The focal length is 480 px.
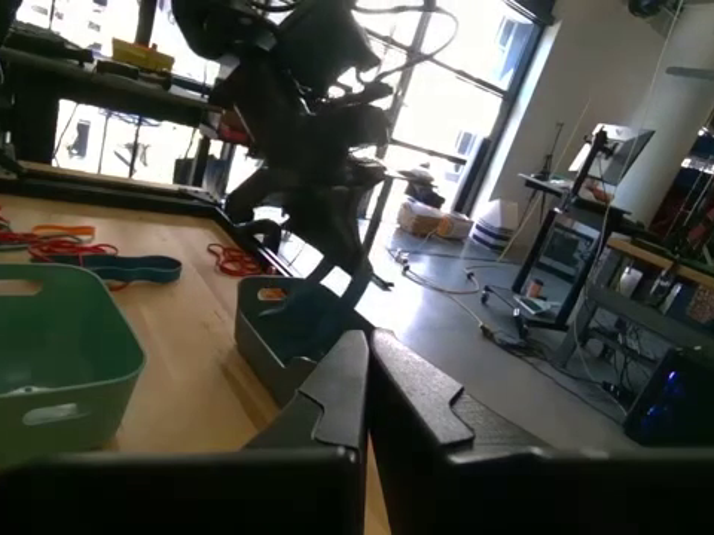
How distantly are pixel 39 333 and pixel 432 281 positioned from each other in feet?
11.70

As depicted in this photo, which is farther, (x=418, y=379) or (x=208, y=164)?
(x=208, y=164)

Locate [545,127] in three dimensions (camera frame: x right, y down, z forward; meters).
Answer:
(1.988, -1.491, 5.252)

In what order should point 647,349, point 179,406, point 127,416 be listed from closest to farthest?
1. point 127,416
2. point 179,406
3. point 647,349

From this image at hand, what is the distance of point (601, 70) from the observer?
5.19m

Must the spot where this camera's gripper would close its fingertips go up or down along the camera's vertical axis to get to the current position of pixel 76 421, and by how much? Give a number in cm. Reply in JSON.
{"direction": "down", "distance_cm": 7.1}

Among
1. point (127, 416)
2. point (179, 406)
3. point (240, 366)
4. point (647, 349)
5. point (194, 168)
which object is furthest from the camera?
point (647, 349)

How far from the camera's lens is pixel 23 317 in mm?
352

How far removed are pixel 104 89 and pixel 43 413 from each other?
0.89 m

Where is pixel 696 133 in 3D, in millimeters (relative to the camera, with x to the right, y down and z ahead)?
(3413, -1356, 5060)

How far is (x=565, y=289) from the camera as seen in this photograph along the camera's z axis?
165.88 inches

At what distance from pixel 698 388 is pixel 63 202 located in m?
2.68

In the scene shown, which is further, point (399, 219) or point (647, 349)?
point (399, 219)

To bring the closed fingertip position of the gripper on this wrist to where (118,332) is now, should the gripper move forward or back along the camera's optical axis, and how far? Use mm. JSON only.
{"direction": "forward", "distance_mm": 211}

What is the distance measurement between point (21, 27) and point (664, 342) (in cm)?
318.4

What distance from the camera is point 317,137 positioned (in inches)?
15.54

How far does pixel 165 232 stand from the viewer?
0.66 metres

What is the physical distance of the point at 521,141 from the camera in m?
5.25

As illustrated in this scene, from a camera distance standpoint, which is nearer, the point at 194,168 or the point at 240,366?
the point at 240,366

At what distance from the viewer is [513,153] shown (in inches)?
207.43

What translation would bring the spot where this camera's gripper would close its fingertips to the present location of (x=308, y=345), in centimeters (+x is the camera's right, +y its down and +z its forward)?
(-5.2, 6.0, 37.3)

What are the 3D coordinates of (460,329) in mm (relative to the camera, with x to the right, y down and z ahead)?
(654, 394, 3129)

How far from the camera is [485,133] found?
532.2 cm

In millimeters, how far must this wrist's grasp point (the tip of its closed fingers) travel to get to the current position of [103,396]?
232

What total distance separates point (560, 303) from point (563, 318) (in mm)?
368

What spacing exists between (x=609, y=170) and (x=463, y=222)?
91.70 inches

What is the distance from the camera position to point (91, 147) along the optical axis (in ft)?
8.65
